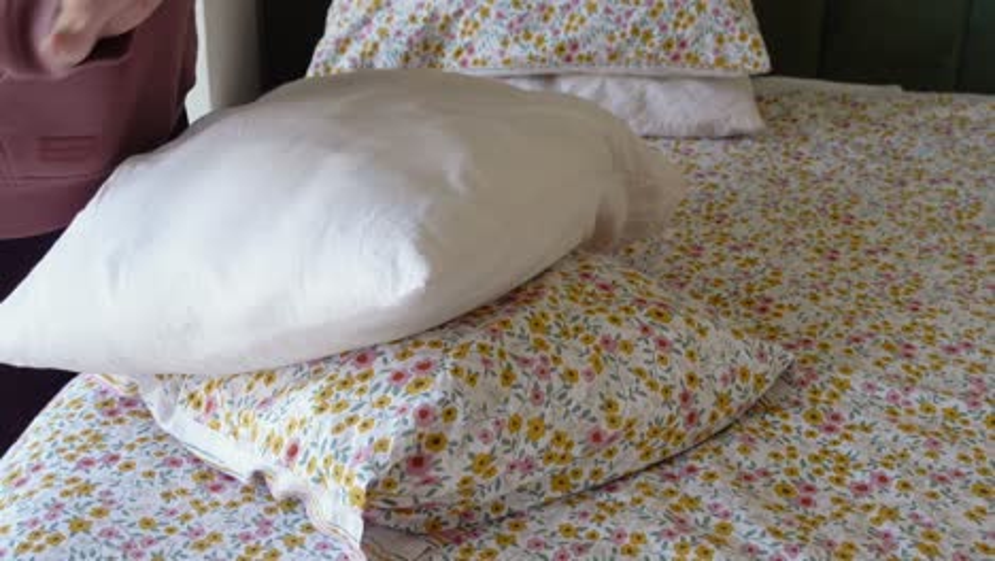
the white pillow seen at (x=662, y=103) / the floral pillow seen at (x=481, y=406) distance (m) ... 1.23
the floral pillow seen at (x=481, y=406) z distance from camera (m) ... 1.52
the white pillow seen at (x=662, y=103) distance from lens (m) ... 2.65
